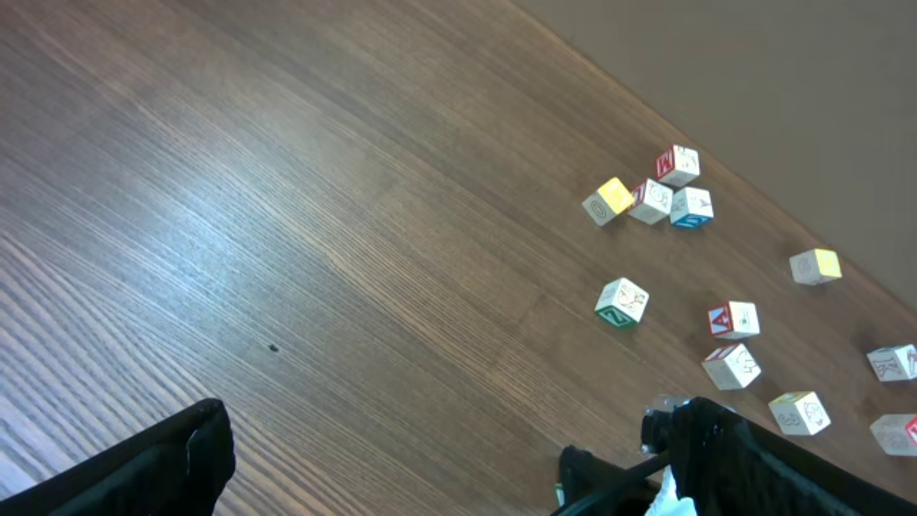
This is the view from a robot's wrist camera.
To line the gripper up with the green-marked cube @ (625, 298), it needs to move 14.4 centimetres right.
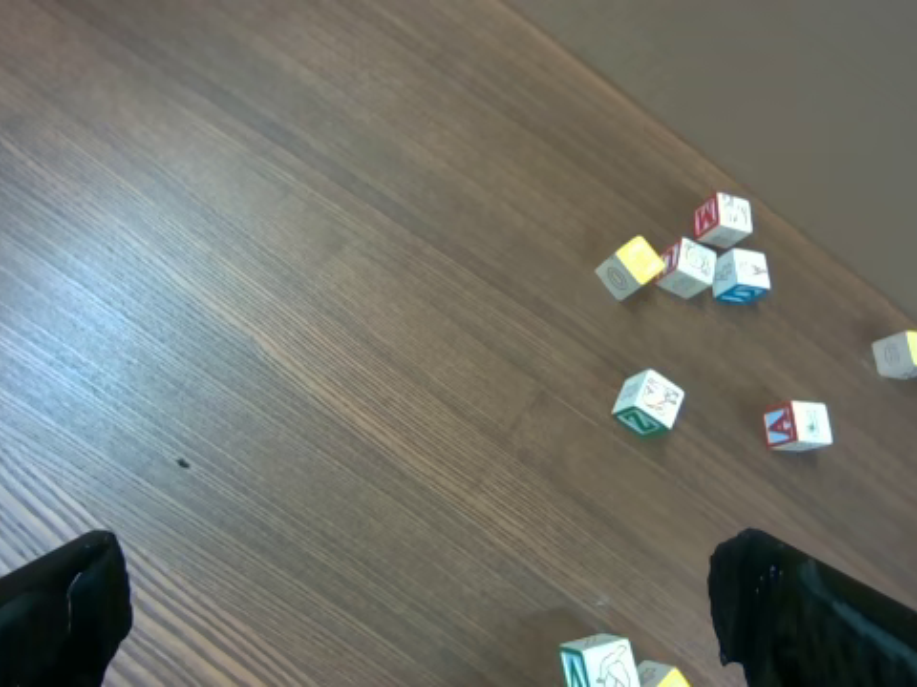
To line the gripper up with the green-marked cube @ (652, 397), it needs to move 14.4 centimetres right.
